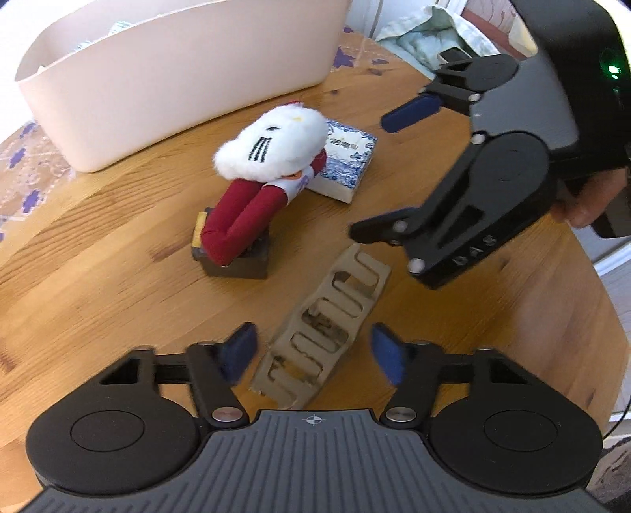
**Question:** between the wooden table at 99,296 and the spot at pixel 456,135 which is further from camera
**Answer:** the spot at pixel 456,135

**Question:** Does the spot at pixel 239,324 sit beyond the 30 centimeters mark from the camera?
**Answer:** no

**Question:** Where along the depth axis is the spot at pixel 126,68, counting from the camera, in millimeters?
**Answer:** 125 millimeters

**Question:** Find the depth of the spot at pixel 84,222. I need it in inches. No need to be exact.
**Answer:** 7 inches

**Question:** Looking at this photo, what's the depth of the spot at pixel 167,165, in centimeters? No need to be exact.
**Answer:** 21 centimeters

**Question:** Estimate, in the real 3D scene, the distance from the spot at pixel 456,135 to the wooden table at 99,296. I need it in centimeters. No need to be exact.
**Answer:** 37 centimeters

